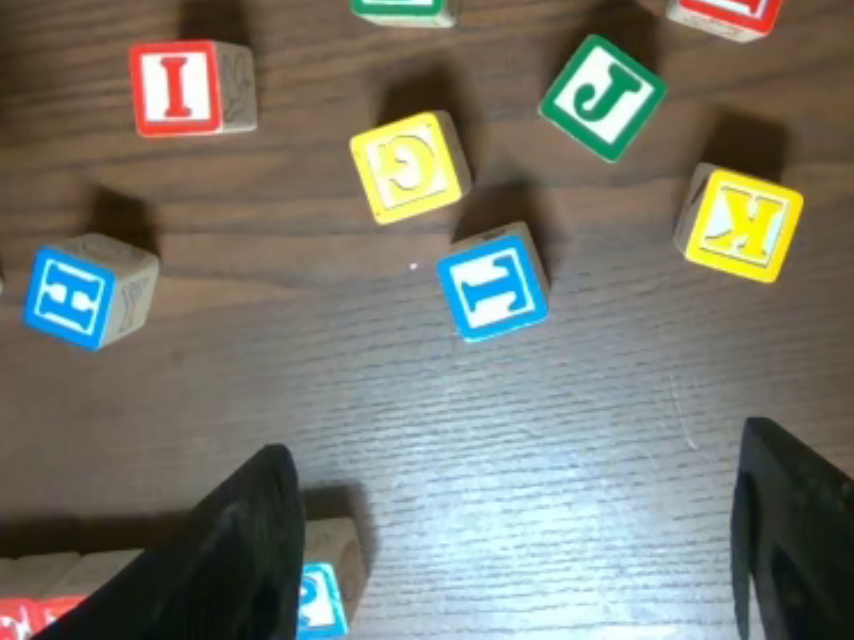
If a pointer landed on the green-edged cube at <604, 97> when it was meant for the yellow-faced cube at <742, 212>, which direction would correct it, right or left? right
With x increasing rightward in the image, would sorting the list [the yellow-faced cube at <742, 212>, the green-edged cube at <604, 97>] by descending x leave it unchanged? yes
